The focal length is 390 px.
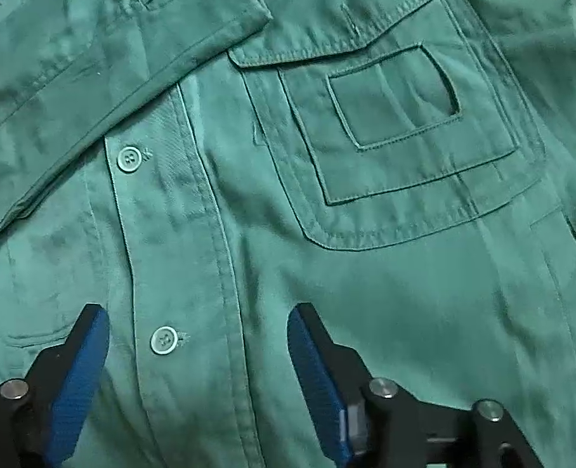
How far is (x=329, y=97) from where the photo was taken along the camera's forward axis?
161 mm

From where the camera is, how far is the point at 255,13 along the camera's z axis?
0.549 feet

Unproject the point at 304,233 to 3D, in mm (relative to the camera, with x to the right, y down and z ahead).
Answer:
(7, 0, 157)

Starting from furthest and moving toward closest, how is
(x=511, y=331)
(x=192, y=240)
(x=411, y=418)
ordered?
(x=192, y=240) → (x=511, y=331) → (x=411, y=418)

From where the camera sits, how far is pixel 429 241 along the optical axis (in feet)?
0.463

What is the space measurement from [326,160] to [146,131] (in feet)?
0.302

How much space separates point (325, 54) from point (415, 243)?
89 mm

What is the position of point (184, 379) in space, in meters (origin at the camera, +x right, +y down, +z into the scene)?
(-0.040, 0.060, 0.148)

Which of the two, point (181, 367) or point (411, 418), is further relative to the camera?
point (181, 367)

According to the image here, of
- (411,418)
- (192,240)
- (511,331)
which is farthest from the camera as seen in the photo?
(192,240)

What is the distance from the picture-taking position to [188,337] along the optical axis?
0.156 meters

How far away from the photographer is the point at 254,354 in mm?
146

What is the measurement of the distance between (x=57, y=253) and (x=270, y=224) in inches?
5.14

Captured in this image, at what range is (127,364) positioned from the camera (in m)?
0.161

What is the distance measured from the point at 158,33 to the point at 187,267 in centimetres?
12.5

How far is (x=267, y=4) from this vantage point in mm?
166

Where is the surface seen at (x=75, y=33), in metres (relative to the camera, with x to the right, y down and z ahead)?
(-0.126, -0.126, 0.193)

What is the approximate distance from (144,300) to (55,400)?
10.3 centimetres

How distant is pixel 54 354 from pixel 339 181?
121 millimetres

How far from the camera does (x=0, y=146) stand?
8.29 inches

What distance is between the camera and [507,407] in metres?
0.120
